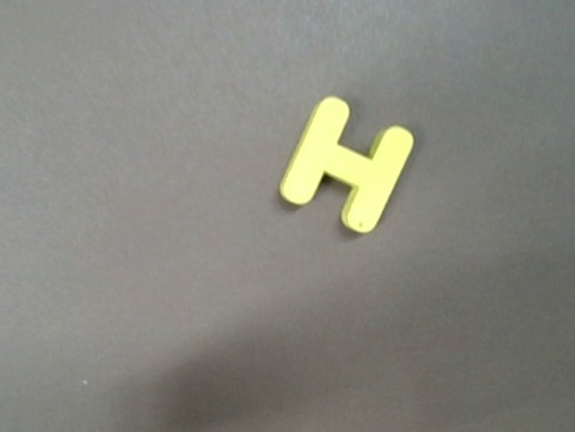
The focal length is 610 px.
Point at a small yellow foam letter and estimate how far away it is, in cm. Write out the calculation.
Position in the image: (320, 155)
Edge pixels: (300, 143), (394, 186)
Apparent size = sqrt((394 - 300)^2 + (186 - 143)^2) = 103 px
True size ≈ 3.0 cm
Depth = focal length * true size / apparent size = 610 * 3.0 / 103 = 17.8 cm
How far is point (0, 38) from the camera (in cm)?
17.7
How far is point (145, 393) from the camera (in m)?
0.192
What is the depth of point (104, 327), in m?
0.189
